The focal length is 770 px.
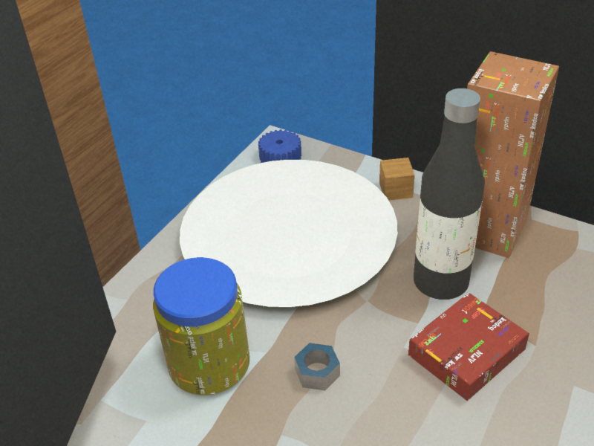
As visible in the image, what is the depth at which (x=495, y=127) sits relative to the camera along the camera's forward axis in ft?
2.490

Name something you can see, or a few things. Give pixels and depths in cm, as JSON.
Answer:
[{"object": "block", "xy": [396, 178], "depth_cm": 91.7}, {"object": "box", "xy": [468, 346], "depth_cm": 73.5}, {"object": "jar", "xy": [201, 325], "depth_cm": 66.9}, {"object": "nut", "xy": [317, 376], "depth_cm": 72.3}]

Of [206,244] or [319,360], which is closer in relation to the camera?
[319,360]

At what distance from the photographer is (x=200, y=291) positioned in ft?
2.235

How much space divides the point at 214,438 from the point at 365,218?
1.057 feet

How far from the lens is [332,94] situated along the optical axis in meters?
2.847

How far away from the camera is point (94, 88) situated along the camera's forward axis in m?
1.220

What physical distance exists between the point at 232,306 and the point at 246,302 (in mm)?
118

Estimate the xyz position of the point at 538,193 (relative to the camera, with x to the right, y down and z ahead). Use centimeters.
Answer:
(42.1, -5.1, 134.3)

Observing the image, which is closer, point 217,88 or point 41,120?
point 41,120

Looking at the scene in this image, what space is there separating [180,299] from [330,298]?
0.609 feet

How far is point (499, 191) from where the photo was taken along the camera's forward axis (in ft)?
2.640

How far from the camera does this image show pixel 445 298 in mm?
813

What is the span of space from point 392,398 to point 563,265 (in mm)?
262

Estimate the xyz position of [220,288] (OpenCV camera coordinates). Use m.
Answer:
(-0.067, 0.058, 0.683)

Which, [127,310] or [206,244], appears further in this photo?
[206,244]

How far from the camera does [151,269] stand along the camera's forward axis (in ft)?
2.843

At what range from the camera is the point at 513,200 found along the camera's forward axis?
0.803 m
